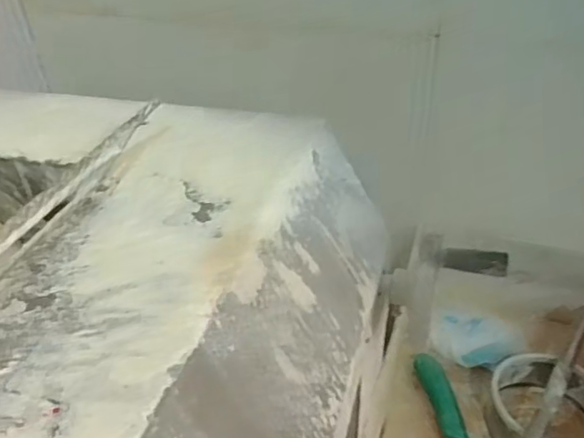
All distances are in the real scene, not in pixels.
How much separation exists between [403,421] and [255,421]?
42.2cm

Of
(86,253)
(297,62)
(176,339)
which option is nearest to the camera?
(176,339)

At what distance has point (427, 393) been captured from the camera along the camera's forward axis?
2.174 feet

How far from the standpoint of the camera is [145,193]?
374 mm

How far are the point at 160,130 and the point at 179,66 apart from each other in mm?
412

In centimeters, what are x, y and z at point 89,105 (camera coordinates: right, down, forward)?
(-17.4, -9.7, 47.9)

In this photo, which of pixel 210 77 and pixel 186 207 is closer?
pixel 186 207

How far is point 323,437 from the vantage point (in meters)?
0.330

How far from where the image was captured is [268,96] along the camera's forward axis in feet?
2.620

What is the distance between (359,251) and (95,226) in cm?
19.4

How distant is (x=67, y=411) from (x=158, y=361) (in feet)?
0.144

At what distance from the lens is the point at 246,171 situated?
0.381 m

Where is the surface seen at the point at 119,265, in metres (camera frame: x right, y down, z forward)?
(-0.098, 0.026, 0.314)

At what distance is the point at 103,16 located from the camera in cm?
80.0

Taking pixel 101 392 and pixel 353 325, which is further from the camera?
pixel 353 325

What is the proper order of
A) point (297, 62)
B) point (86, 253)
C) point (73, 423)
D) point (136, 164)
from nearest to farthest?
1. point (73, 423)
2. point (86, 253)
3. point (136, 164)
4. point (297, 62)

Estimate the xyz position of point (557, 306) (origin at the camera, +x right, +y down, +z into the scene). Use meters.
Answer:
(0.326, 0.108, 0.696)

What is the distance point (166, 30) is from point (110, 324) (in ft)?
2.024

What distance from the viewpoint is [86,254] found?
32.4cm

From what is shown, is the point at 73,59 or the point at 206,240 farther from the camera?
the point at 73,59

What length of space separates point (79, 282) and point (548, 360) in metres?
0.526

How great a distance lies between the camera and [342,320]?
1.241 ft

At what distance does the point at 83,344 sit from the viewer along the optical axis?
26.6 cm
